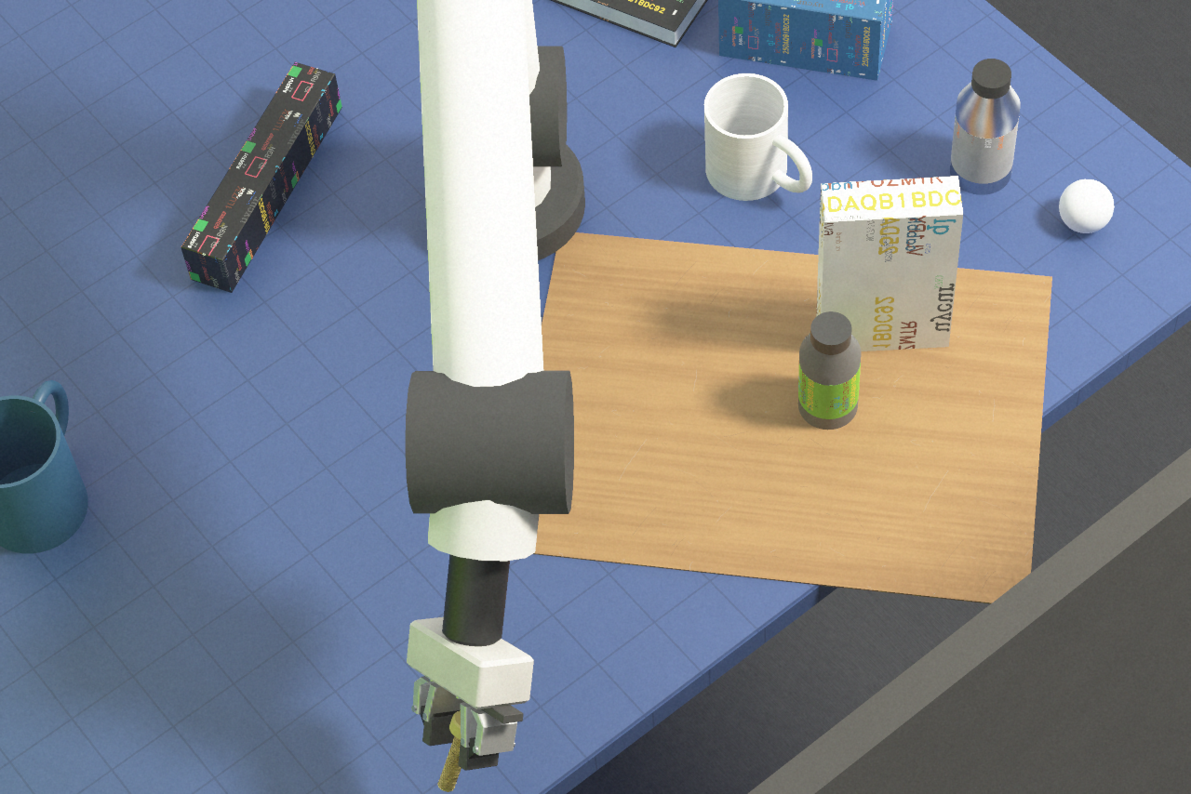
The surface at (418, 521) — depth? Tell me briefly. The surface at (418, 521) is at a depth of 2.0 meters.
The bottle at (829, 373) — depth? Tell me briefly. The bottle at (829, 373) is at a depth of 1.9 meters.
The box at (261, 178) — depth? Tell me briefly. The box at (261, 178) is at a depth of 2.1 meters.
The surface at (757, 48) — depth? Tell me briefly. The surface at (757, 48) is at a depth of 2.2 meters.
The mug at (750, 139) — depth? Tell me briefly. The mug at (750, 139) is at a depth of 2.1 meters.
